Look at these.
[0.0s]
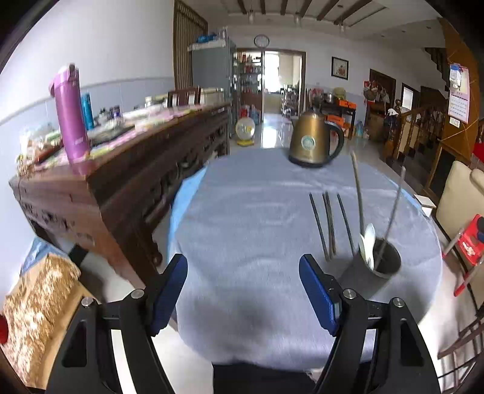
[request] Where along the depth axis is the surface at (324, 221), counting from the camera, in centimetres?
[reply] around 42 centimetres
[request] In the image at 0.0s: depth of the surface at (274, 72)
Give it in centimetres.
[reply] around 383 centimetres
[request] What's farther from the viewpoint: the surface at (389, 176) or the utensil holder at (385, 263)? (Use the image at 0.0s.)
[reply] the surface at (389, 176)
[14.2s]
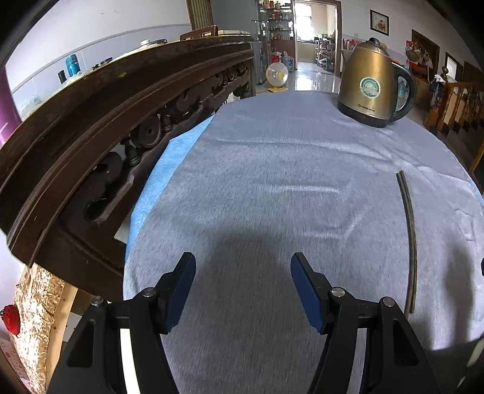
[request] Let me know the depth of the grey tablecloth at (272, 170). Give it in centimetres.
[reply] around 26 centimetres
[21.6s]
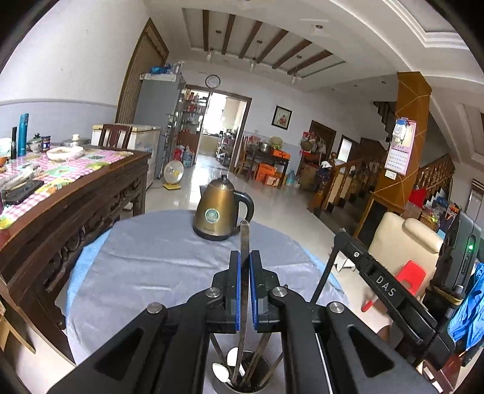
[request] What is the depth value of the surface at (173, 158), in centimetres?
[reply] around 388 centimetres
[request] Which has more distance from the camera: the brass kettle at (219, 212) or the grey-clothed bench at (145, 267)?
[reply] the brass kettle
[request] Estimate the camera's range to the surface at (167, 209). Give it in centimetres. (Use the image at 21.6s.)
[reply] around 206 centimetres
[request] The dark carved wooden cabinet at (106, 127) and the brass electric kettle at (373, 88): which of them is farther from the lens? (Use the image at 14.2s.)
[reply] the brass electric kettle
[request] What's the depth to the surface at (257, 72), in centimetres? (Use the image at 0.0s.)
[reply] around 369 centimetres
